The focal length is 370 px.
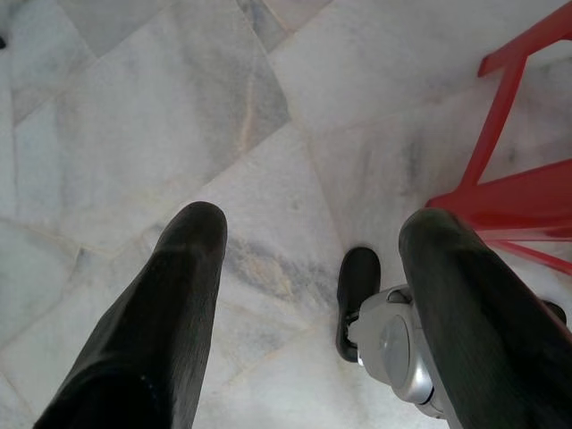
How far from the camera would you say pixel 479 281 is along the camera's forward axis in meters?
0.07

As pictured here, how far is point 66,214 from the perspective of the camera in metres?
0.69

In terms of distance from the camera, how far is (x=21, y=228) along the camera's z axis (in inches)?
27.48

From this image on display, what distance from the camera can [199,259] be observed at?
7.5cm

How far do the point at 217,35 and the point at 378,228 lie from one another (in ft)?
1.51

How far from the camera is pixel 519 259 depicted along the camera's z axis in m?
0.60

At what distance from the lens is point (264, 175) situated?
648 mm

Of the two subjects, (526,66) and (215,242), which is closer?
(215,242)

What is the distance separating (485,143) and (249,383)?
21.83 inches

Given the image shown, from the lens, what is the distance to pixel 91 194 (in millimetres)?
686

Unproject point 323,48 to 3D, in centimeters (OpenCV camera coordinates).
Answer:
(7.0, -30.5, 64.0)

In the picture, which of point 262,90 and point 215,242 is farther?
point 262,90

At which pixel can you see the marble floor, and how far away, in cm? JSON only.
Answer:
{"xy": [179, 107], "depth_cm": 66.6}

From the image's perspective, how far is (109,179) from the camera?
2.239 ft

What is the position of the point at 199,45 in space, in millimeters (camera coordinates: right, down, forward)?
(-159, -323, 664)

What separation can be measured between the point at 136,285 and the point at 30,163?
0.80 m

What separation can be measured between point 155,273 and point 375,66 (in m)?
0.66
